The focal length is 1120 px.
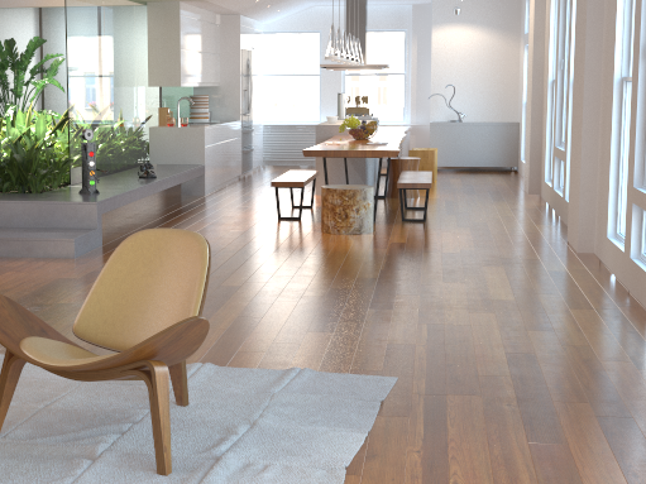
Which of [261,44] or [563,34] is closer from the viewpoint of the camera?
[563,34]

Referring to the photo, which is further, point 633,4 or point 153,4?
point 153,4

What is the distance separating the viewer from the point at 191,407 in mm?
4517

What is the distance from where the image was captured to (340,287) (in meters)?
7.27

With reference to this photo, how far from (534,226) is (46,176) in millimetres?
4429

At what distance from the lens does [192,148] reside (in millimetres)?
13176

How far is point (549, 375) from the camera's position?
16.8 feet

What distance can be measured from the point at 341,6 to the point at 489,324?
12.3 meters

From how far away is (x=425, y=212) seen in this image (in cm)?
1077

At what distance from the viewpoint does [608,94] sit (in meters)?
8.28

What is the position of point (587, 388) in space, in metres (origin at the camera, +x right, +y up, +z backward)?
(1.13, -0.63, -4.91)

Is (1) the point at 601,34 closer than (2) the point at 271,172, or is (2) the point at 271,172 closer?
(1) the point at 601,34

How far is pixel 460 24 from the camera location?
56.2 feet

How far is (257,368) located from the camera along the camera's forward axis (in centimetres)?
517

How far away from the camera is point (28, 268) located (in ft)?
25.9

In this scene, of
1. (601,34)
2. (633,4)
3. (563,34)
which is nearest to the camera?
(633,4)

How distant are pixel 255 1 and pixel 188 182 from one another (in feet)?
9.46

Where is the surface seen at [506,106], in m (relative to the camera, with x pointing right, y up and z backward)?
(2.76, 2.05, -17.24)

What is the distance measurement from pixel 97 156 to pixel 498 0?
8.08 metres

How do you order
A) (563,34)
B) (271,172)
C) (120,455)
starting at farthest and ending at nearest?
(271,172)
(563,34)
(120,455)

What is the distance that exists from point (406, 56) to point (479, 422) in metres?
14.0

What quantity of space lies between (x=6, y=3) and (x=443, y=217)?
6367 mm

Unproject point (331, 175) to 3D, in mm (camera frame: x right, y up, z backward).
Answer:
(99, 791, -13281)
